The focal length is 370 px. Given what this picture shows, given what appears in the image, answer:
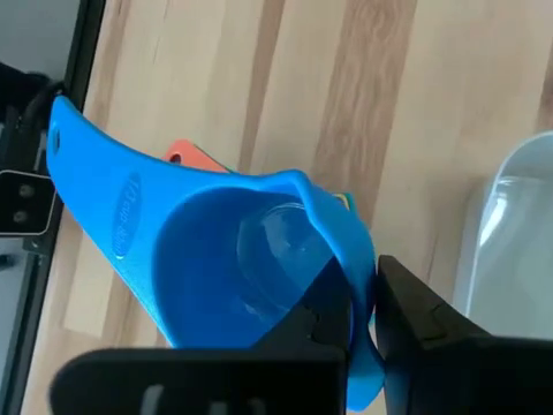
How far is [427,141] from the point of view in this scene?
0.760ft

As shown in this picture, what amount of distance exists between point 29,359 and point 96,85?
21.4 centimetres

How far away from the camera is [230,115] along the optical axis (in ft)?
0.88

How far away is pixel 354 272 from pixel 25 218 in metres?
0.27

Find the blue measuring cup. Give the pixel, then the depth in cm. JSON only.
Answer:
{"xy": [220, 265], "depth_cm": 13.3}

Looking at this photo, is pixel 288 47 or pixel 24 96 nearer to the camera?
pixel 288 47

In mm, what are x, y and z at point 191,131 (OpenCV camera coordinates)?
(-59, -54, 277)

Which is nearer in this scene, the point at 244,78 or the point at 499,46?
the point at 499,46

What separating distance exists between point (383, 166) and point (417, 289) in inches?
6.71

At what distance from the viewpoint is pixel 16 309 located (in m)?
0.31

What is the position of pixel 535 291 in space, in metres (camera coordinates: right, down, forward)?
(0.154, 0.050, 0.207)

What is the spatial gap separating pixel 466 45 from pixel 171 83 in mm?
205

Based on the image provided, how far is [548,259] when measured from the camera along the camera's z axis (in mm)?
206

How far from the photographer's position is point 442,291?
0.22m

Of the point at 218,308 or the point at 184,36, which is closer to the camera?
the point at 218,308

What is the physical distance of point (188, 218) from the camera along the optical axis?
123mm

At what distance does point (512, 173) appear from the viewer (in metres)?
0.20

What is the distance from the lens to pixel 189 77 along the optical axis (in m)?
0.28
